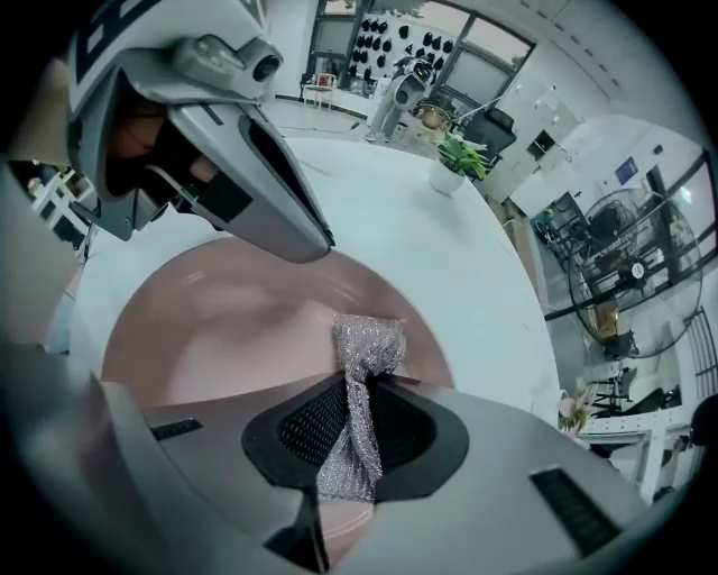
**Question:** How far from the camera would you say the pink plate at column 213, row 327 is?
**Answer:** about 4.0 in

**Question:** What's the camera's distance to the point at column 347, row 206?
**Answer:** about 7.2 in

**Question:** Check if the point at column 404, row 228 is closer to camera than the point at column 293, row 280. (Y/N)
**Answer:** N

